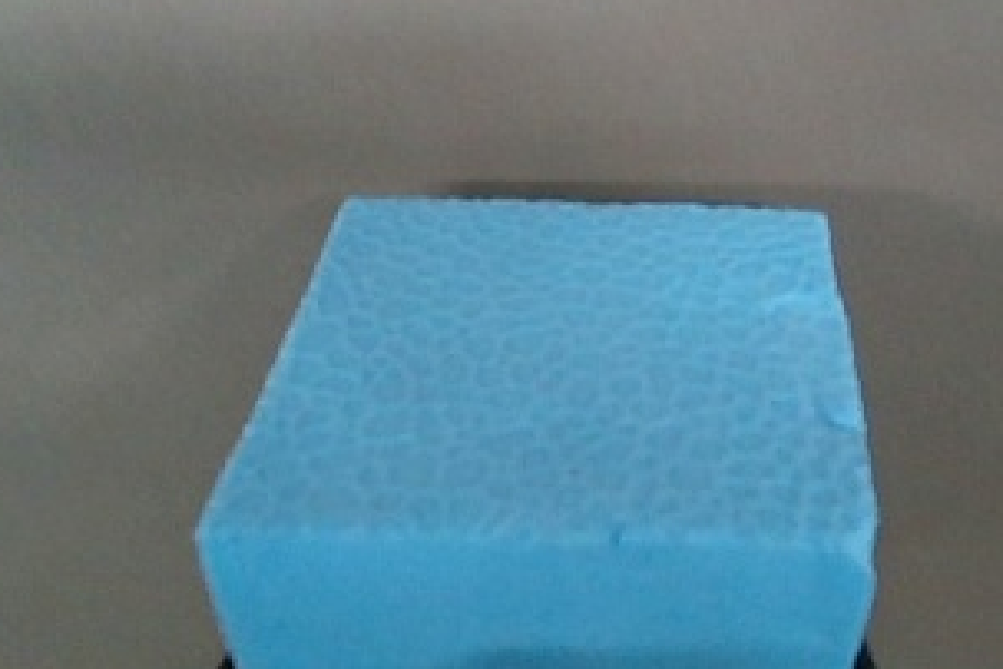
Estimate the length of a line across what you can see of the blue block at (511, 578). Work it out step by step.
Physical span ≈ 6.0 cm
Endpoints: (206, 575), (871, 583)
Span in pixels = √((871 − 206)² + (583 − 575)²) = 665 px
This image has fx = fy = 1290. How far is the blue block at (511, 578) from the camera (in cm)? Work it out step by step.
Depth = focal length × physical span ÷ span in pixels = 1290 × 6.0 ÷ 665 = 11.6 cm
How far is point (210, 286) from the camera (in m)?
0.170
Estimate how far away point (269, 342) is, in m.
0.173
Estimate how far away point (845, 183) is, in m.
0.168
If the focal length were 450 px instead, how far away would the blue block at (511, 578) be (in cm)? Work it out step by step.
Depth = focal length × physical span ÷ span in pixels = 450 × 6.0 ÷ 665 = 4.1 cm
